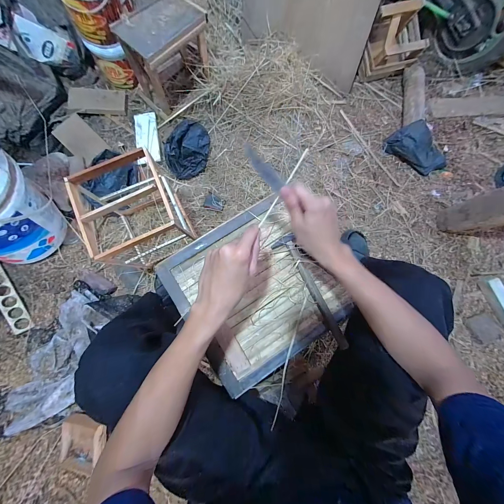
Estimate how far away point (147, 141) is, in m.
0.95
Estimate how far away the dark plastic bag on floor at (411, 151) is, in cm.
93.4
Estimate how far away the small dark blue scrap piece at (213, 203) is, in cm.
95.2
